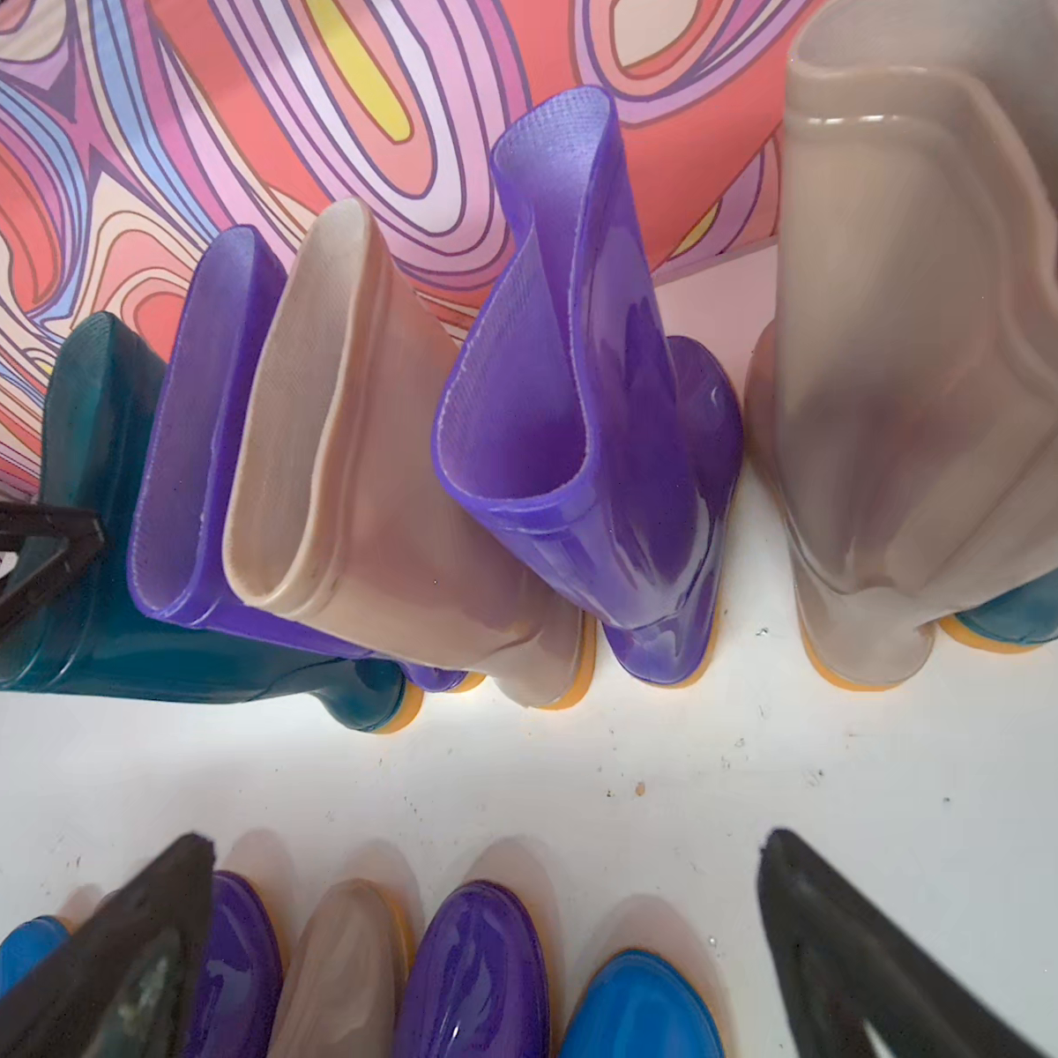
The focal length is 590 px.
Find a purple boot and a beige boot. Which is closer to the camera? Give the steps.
Purple boot: at (473, 1008), depth ≈ 29.9 cm
Beige boot: at (1002, 376), depth ≈ 13.2 cm
Comparison: 13.2 < 29.9
Answer: beige boot
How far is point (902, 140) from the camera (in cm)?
16.7
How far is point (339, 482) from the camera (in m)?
0.19
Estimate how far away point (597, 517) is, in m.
0.15
